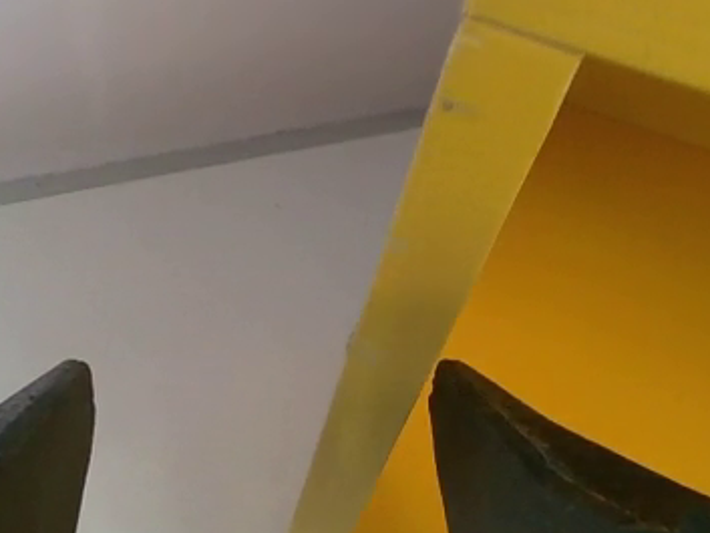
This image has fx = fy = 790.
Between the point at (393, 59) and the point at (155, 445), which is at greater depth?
the point at (393, 59)
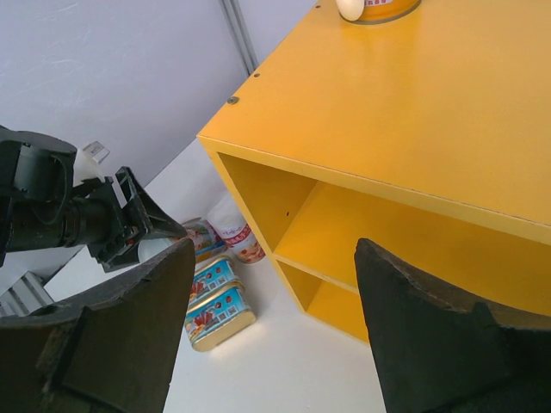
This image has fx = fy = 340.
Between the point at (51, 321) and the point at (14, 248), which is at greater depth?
the point at (14, 248)
